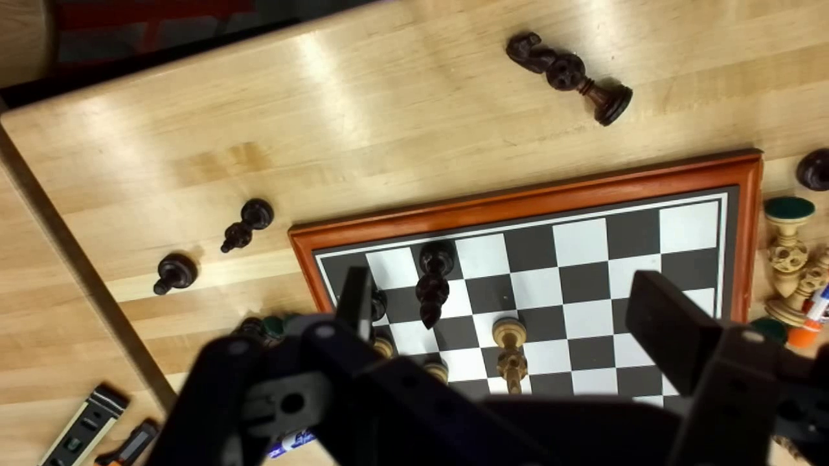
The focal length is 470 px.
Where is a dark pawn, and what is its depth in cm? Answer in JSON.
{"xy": [177, 267], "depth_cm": 45.5}
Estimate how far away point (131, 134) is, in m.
0.408
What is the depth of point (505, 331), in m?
0.422
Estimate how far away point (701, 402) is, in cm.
8.6
